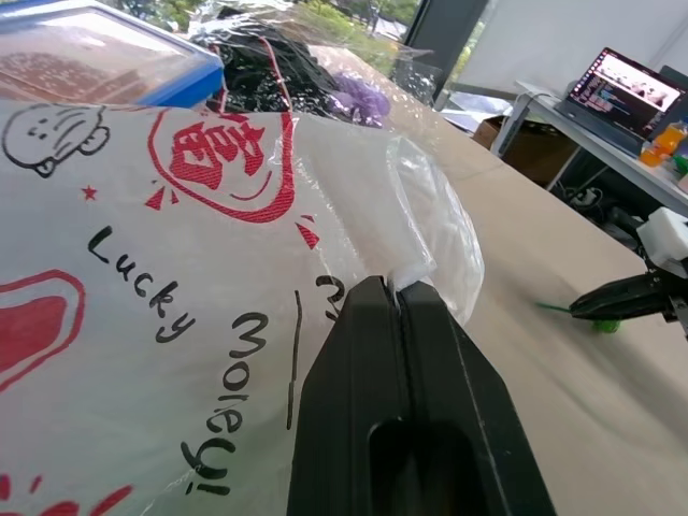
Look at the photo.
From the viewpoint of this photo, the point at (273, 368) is 10 centimeters away.
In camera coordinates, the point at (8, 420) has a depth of 10 centimeters.
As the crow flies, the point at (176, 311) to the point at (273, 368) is 3 centimeters.
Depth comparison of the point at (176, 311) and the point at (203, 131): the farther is the point at (203, 131).
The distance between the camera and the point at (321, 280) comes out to 11 centimeters.
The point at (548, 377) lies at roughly 31 centimeters from the camera.
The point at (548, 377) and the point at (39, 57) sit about 40 centimeters from each other.
